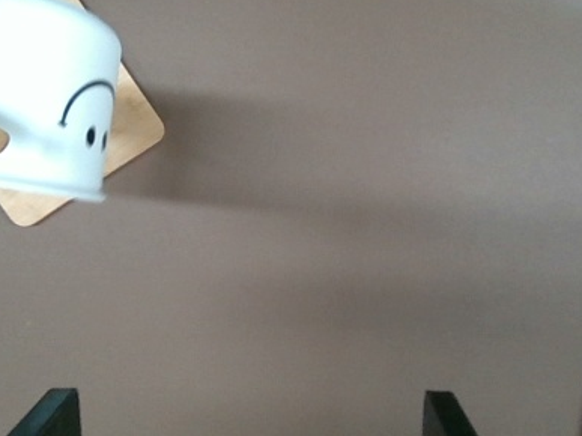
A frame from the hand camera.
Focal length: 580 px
Input: Tell me the distance between the camera and the cup. (in cm) Use a full sentence. Write "none" for anything that's not in the picture.
Output: The image puts the cup at a depth of 24.6 cm.
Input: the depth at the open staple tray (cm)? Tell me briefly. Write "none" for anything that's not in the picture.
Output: none
Input: The point at (309,155) vs the point at (69,65), which is nearer the lens? Use a full sentence.
Output: Of the point at (309,155) and the point at (69,65), the camera is closer to the point at (69,65).
